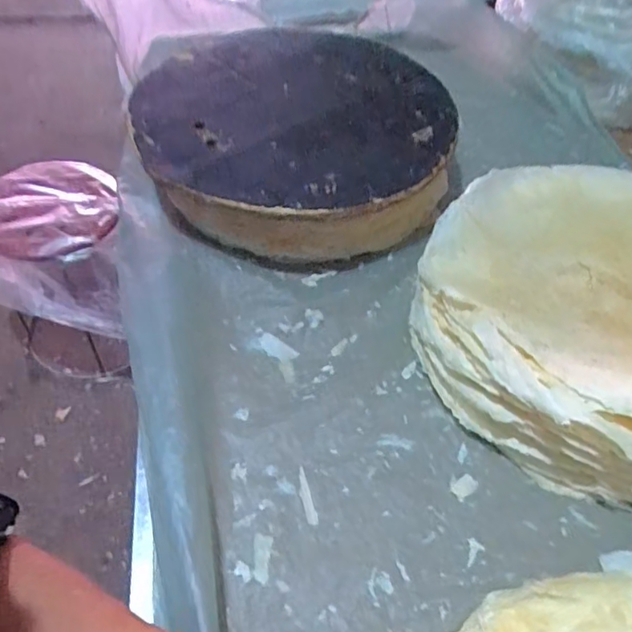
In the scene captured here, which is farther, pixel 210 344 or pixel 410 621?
pixel 210 344

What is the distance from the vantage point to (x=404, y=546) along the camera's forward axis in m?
0.474

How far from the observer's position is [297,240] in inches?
25.10

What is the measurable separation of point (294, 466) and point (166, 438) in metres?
0.121

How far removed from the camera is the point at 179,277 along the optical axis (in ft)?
2.000

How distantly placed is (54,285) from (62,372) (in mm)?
387

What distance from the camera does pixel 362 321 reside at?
24.57 inches

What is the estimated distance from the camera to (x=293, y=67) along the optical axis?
0.752 m

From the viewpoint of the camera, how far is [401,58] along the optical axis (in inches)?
29.51

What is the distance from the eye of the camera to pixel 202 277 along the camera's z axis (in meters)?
0.618

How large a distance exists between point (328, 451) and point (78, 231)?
35.67 inches

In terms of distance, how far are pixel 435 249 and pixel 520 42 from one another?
535mm

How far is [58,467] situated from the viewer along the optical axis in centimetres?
134.3

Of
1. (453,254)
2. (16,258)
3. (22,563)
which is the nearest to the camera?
(22,563)

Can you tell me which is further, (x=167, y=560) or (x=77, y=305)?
(x=77, y=305)

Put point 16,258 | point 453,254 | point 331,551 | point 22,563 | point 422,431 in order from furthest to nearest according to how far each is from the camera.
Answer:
point 16,258 → point 453,254 → point 422,431 → point 331,551 → point 22,563

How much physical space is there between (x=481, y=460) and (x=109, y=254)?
38.37 inches

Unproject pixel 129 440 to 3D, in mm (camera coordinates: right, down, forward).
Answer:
(-484, 324, 1423)

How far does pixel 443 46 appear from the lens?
93.6 cm

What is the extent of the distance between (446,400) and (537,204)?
0.845ft

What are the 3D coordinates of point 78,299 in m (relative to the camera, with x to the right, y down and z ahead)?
(-0.523, -0.036, 1.204)

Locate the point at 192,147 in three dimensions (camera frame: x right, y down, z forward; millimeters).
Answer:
(-150, -204, 663)

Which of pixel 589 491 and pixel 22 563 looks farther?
pixel 589 491
